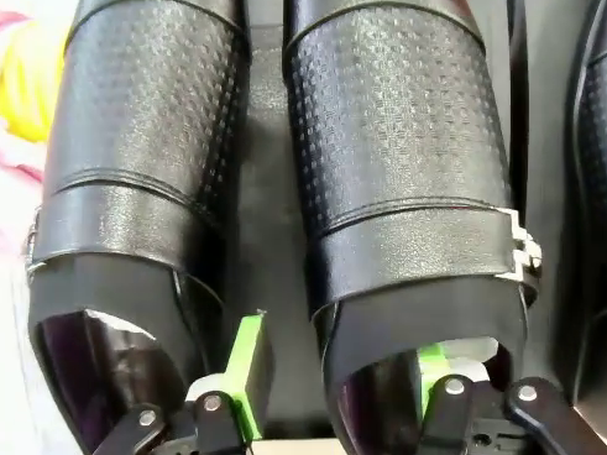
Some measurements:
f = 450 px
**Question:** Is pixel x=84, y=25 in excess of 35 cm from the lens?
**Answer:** no

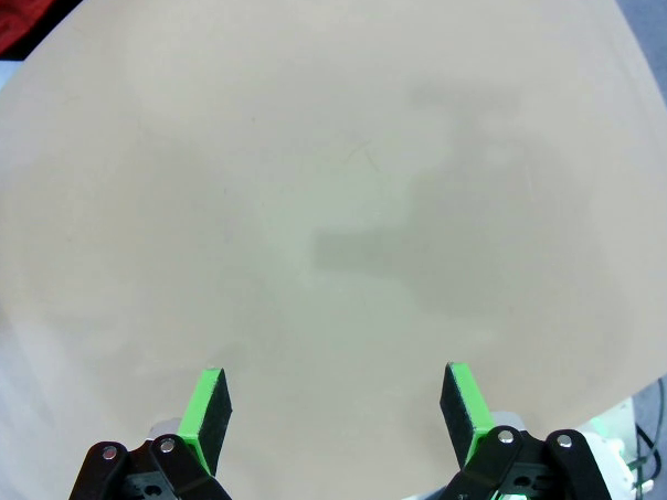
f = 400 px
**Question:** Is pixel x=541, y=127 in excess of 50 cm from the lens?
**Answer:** no

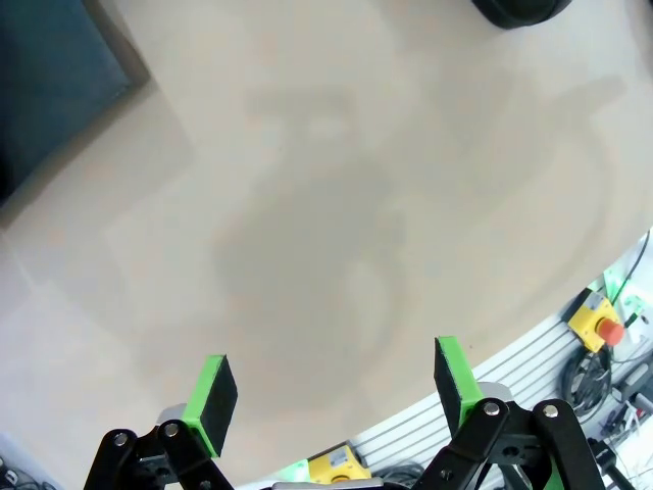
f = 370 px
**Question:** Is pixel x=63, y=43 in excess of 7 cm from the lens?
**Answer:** yes

